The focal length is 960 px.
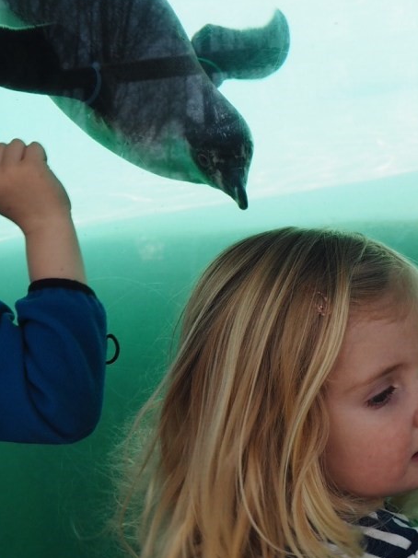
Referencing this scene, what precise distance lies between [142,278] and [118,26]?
1.61ft

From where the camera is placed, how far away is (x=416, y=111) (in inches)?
60.0

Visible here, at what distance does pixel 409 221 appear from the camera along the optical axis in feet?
5.41

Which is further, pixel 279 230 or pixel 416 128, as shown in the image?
pixel 416 128

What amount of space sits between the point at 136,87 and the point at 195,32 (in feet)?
0.45

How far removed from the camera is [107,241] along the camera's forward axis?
1.85m

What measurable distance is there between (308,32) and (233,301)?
755 millimetres

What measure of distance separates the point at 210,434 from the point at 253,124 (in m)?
0.78

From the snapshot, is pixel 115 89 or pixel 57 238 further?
pixel 115 89

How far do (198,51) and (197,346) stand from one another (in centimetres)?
73

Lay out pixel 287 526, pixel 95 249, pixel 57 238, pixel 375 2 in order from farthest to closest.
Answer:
pixel 95 249, pixel 375 2, pixel 57 238, pixel 287 526

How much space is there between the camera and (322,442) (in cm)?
87

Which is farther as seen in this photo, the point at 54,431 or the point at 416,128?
the point at 416,128

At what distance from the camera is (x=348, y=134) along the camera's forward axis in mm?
1575

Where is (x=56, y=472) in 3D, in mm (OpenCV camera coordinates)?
(-309, 397, 1988)

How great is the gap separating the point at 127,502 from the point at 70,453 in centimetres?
93

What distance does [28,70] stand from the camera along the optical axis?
5.09 ft

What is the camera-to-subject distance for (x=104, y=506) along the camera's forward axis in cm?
187

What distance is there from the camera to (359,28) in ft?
4.89

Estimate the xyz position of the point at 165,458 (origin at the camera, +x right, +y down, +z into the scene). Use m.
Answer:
(-0.04, 0.18, 0.97)

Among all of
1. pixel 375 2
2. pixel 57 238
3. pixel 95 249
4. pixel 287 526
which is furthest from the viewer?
pixel 95 249

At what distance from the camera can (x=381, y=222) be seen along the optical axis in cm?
169

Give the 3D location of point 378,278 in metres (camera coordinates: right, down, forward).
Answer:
(0.16, 0.00, 0.89)
